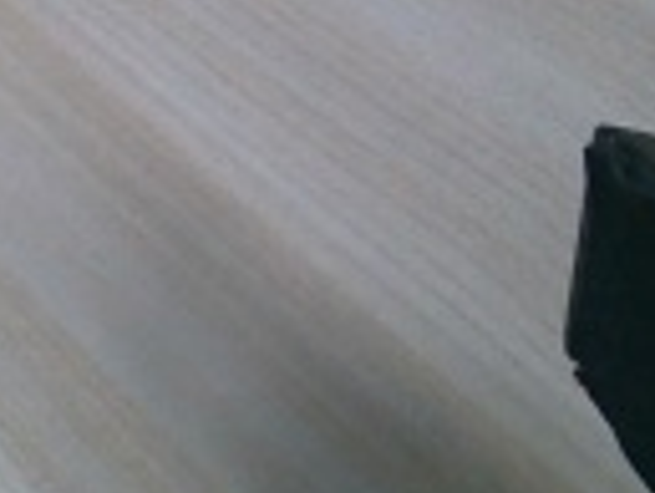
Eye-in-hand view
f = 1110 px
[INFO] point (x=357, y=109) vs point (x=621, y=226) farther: Point (x=357, y=109).
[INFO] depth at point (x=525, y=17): 5.9 inches.
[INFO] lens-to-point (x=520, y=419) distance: 5.3 inches.
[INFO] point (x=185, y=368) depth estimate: 5.5 inches.
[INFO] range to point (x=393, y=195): 5.7 inches.
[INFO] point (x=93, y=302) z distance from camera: 5.7 inches.
